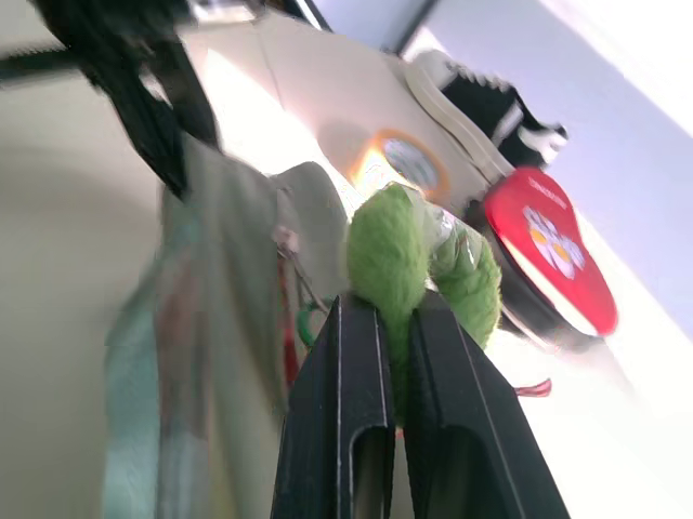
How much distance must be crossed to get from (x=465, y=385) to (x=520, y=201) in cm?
45.6

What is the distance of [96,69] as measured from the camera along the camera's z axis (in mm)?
158

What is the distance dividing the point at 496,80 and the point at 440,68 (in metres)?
0.08

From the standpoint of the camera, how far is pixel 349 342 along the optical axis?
0.07 metres

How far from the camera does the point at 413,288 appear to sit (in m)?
0.08

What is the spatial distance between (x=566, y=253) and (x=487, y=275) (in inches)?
16.35

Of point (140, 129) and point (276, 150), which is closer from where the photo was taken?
point (140, 129)

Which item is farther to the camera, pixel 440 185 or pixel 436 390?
pixel 440 185

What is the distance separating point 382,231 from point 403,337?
0.83 inches

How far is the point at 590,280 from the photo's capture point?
0.47 meters

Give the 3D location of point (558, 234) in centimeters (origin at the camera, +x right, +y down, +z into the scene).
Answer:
(24.7, -2.9, 48.8)

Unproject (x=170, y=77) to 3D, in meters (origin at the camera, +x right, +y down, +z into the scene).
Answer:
(-0.070, -0.075, 0.174)

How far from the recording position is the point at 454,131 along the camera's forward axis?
0.63 meters

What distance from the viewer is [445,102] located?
0.62m

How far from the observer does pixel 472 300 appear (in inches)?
4.20

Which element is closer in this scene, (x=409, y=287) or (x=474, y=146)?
(x=409, y=287)

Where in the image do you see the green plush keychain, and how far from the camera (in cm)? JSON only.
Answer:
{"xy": [417, 257], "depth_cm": 8.1}

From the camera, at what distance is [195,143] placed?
6.72 inches
